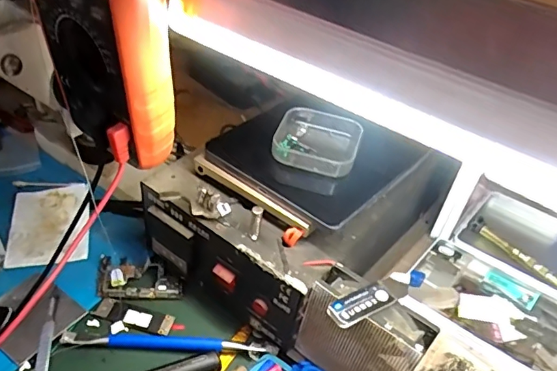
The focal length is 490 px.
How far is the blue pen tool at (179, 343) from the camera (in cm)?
38.9
